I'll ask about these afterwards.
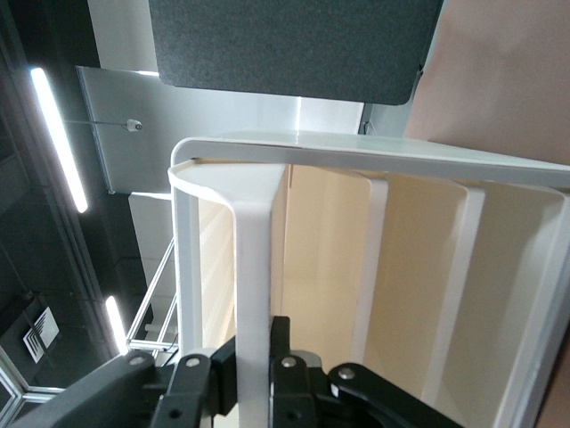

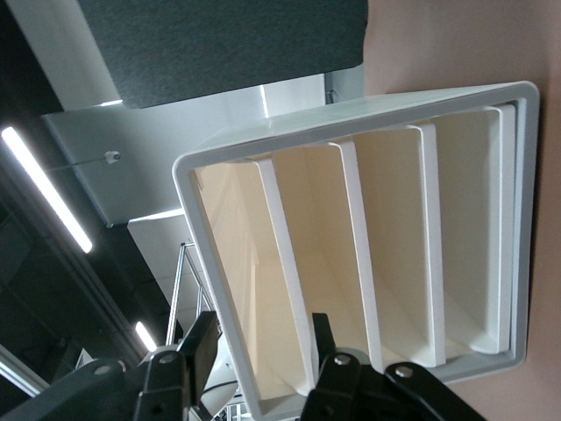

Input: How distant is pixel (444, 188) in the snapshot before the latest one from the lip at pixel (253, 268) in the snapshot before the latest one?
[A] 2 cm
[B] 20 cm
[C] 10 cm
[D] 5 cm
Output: [B]
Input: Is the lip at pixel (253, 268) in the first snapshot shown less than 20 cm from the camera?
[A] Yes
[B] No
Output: [A]
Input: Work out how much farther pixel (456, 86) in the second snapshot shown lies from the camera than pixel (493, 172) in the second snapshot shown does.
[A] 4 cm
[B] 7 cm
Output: [B]
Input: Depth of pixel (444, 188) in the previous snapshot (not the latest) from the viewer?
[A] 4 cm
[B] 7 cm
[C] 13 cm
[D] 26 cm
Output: [D]
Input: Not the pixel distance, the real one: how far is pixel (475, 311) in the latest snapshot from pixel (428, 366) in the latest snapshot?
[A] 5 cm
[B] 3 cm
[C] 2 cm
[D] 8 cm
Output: [D]
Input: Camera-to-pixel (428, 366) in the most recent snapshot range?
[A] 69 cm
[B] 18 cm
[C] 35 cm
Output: [C]
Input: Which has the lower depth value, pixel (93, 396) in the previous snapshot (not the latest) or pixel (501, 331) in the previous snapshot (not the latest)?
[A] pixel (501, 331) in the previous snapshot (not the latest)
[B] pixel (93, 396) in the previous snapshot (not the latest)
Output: [B]
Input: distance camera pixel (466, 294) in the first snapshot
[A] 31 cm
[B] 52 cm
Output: [A]
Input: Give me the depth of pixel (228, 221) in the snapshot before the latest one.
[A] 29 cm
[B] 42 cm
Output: [A]
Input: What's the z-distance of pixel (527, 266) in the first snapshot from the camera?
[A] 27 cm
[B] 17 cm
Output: [A]
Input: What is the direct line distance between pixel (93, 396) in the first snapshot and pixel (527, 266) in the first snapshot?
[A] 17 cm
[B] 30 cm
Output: [B]
